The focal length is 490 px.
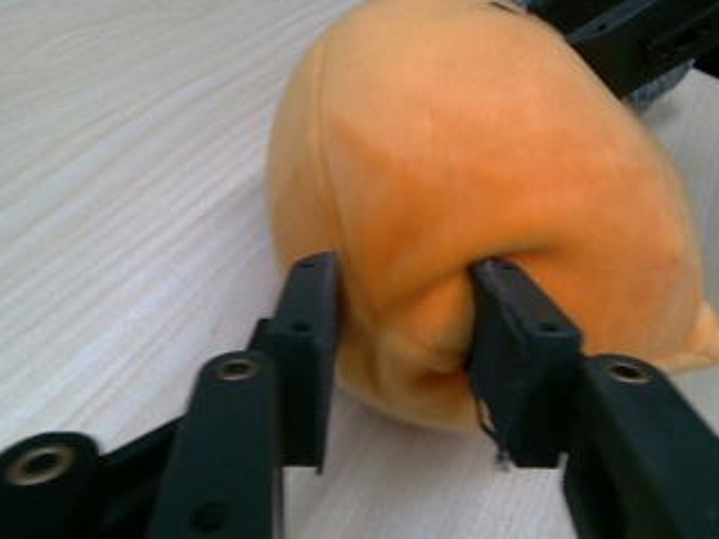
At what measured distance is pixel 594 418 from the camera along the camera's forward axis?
0.212ft

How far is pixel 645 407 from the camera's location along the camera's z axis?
2.42 inches

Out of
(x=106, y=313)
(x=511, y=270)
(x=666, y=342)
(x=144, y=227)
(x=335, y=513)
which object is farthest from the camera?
(x=144, y=227)

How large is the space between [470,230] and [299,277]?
3.2 cm

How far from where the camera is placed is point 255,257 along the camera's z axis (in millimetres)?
193

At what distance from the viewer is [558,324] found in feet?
0.244

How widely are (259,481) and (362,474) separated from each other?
0.357 feet

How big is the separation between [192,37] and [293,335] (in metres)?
0.261

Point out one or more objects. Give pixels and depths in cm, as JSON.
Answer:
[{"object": "orange plush toy", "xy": [468, 147], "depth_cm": 9.4}]

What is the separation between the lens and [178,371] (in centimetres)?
16.0

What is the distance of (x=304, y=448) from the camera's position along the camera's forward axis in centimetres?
7.8

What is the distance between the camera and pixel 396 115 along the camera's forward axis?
0.093 m

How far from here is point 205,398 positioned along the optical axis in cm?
6.3

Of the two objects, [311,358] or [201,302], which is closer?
[311,358]

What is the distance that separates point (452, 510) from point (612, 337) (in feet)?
0.266

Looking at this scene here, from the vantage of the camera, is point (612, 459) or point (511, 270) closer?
point (612, 459)

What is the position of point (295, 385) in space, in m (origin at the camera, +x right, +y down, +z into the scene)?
(-0.010, 0.018, 0.075)

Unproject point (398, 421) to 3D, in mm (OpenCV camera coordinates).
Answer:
(13, 51, 163)
